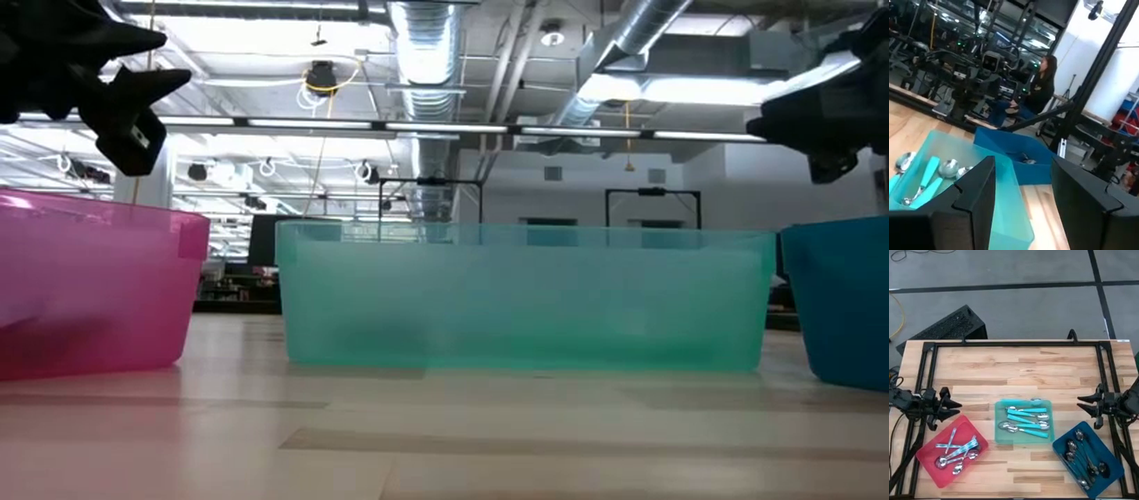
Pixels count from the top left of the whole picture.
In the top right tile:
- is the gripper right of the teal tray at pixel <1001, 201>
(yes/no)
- yes
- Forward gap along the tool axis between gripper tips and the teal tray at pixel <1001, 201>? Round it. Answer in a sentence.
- The forward offset of the teal tray at pixel <1001, 201> from the gripper's fingertips along the gripper's axis is 27 cm.
